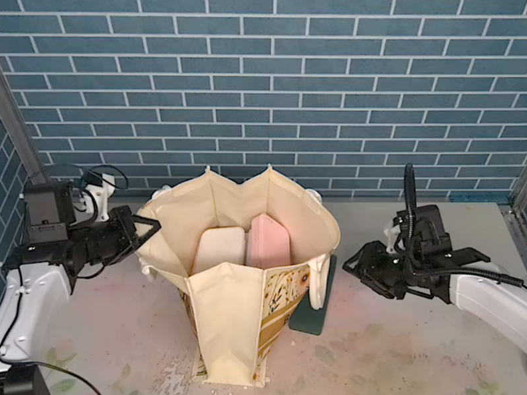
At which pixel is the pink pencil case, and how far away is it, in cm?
(268, 240), 92.9 cm
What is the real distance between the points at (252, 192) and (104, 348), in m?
0.438
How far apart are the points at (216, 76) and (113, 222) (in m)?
0.420
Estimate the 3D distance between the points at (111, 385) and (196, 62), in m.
0.654
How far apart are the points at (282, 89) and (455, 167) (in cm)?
48.5
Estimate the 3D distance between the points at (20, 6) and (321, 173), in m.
0.725
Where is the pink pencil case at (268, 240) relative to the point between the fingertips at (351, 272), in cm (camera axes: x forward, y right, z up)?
-0.3, -15.8, 6.1
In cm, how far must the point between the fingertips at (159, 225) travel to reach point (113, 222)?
10.5
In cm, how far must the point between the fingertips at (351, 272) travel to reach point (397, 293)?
10.7
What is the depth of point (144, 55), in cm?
97.1
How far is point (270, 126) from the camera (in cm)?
110.2
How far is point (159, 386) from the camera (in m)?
0.925
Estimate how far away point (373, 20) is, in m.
0.916
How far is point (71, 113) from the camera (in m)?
1.073
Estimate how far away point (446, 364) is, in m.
0.960
